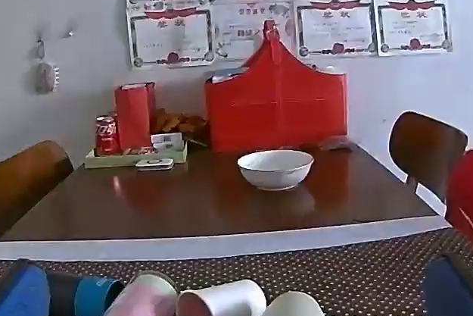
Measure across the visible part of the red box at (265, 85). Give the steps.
Actual size: about 41.9 cm
Edges: (205, 91), (344, 78)
Size in the image = sqrt((344 - 205)^2 + (91 - 78)^2) = 140 px
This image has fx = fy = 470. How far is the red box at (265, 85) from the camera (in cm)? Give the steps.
Distance = focal length * actual size / size in the image = 470 * 41.9 / 140 = 140.7 cm
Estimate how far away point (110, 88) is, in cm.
158.9
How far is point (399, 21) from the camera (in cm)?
156.3
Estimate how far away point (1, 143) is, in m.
1.618
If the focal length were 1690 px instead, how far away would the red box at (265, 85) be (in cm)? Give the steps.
Distance = focal length * actual size / size in the image = 1690 * 41.9 / 140 = 505.8 cm
